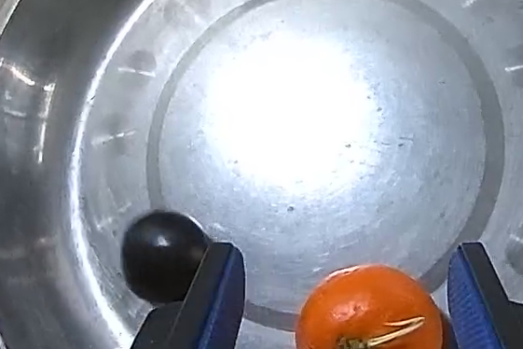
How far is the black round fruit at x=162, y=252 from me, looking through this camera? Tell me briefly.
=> The depth of the black round fruit at x=162, y=252 is 15.1 cm.
